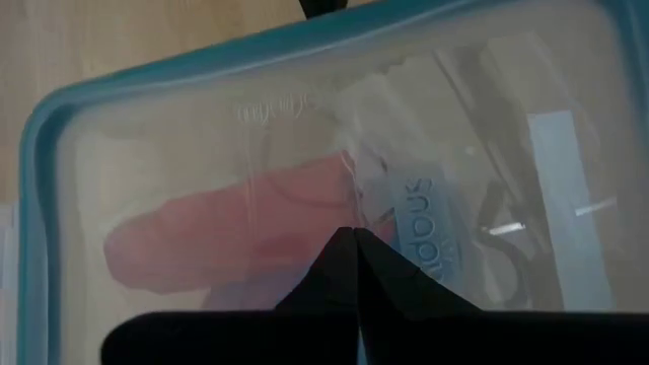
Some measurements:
1. Find the distance between the spot at x=202, y=240 and the camera. Measure in mm. Just the number.
154
2. What depth does the camera see the spot at x=86, y=242 at? Measure in mm. Just the number.
171
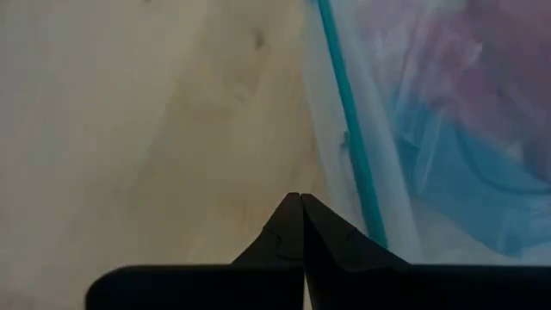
3. Find the distance between the spot at x=52, y=213 and the camera. Measure in mm. Just the number.
159
4. What depth does the camera see the spot at x=258, y=155 at? Measure in mm. Just the number.
173
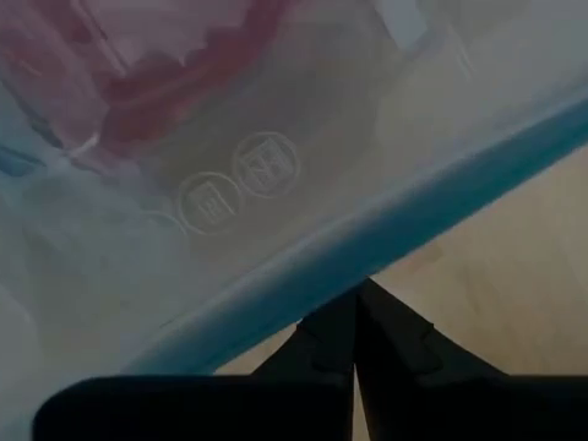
5. Find the distance between the spot at x=330, y=337 and the camera. Measure in mm. Just the number.
68
6. What depth does the camera see the spot at x=526, y=273 at? Measure in mm. Just the number.
149
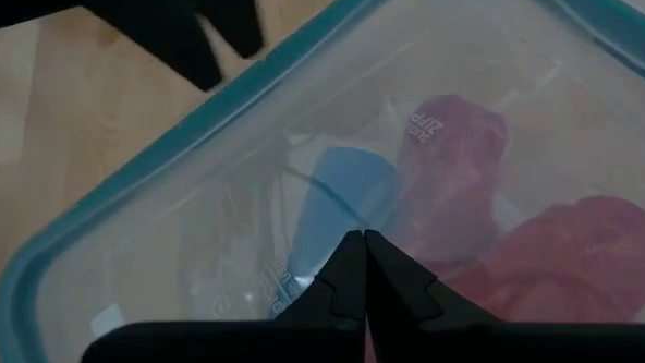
7. Find the distance between the spot at x=123, y=224 and the camera. Measure in mm. Just the number.
214
8. What depth does the camera see the spot at x=92, y=181 at? Measure in mm. Just the number.
223
